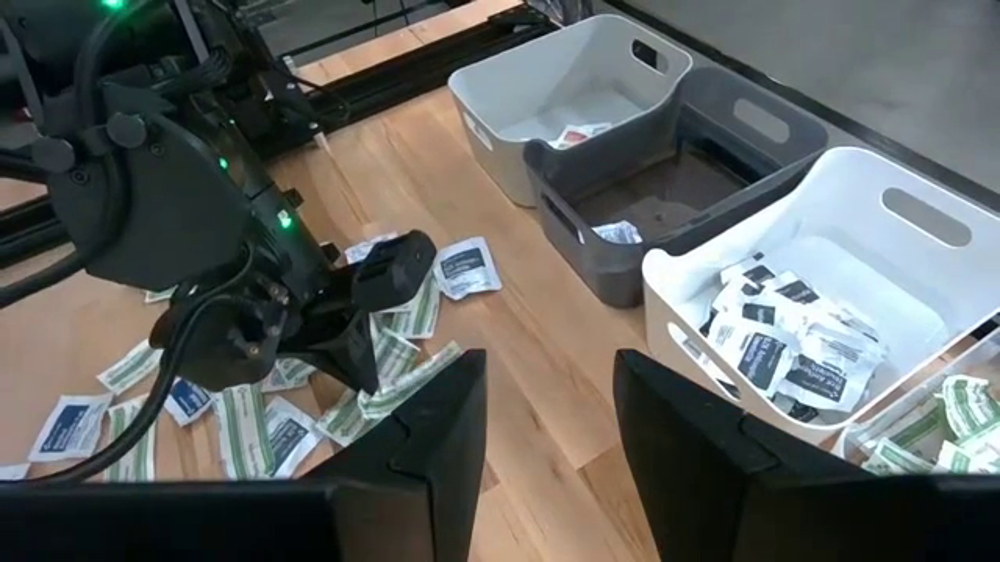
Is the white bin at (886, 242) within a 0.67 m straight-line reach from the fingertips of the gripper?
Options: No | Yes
Yes
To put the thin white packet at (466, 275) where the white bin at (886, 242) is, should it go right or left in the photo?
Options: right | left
right
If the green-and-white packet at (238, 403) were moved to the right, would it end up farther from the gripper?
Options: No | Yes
No
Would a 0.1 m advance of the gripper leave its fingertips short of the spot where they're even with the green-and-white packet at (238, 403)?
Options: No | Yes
Yes
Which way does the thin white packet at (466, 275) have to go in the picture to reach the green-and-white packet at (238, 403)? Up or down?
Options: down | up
down
